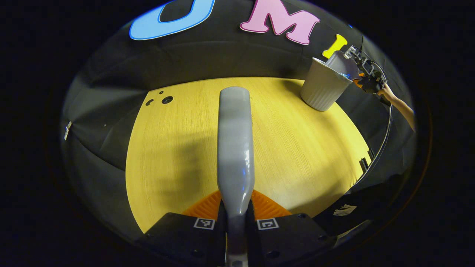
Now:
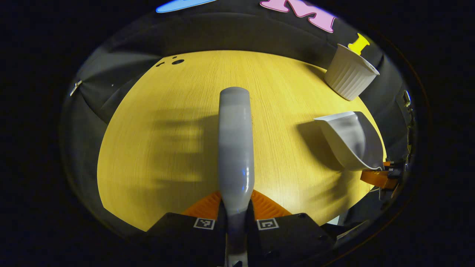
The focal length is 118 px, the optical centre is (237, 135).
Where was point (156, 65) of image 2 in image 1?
[145, 103]
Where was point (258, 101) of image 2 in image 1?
hidden
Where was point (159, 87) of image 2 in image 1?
[162, 132]
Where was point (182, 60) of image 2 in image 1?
[171, 96]
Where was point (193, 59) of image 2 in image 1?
[179, 92]
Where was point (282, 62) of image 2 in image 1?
[261, 85]
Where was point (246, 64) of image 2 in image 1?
hidden
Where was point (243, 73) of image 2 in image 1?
hidden
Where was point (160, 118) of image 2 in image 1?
[178, 164]
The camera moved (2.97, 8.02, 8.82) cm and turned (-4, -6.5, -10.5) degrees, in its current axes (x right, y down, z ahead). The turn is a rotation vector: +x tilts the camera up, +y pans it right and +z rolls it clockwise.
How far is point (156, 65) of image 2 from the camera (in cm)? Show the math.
Match in image 1: (145, 103)
Lens distortion: too large to triangulate
Depth ≈ 34.0 cm
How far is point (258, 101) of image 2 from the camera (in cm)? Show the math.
Match in image 1: hidden, so can't triangulate
Depth ≈ 24.6 cm
